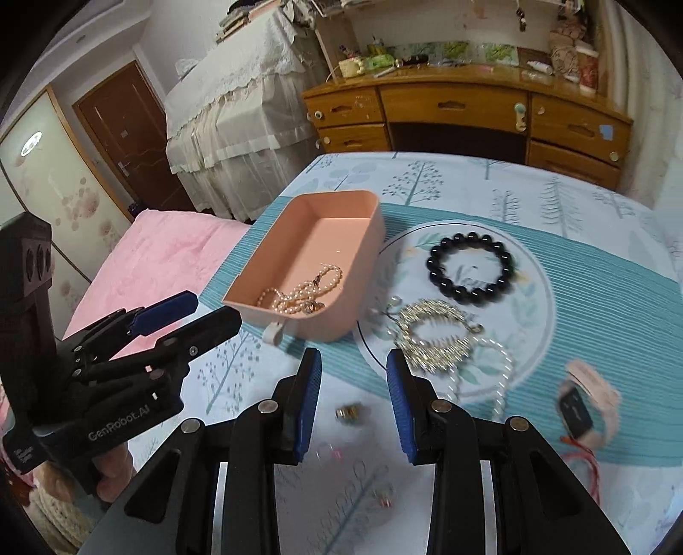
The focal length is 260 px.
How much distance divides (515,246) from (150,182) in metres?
3.391

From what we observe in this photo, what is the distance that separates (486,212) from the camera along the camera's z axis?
28.3 centimetres

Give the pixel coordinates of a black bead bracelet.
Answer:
(469, 266)

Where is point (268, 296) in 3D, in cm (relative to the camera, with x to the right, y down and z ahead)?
(-10.0, 0.4, 30.0)

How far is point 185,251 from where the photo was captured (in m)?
0.714

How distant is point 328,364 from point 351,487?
113 mm

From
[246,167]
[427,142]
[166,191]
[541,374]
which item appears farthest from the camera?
[166,191]

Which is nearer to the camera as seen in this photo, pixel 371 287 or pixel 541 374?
pixel 541 374

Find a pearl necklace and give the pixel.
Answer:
(305,294)

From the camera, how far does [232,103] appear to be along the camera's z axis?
3.134 ft

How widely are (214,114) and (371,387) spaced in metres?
1.557

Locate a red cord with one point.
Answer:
[587, 457]

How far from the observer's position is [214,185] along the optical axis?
1.500 metres

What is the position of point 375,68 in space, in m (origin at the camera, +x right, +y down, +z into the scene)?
(0.097, -0.989, 0.831)

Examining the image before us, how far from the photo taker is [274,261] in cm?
31.5

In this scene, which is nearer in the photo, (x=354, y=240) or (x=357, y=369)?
(x=357, y=369)

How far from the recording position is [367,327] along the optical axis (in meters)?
0.244

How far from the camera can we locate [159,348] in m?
0.096

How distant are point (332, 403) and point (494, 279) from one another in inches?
7.53

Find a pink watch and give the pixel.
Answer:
[585,401]

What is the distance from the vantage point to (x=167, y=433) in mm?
231

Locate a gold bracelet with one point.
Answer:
(430, 335)

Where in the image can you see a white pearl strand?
(500, 384)
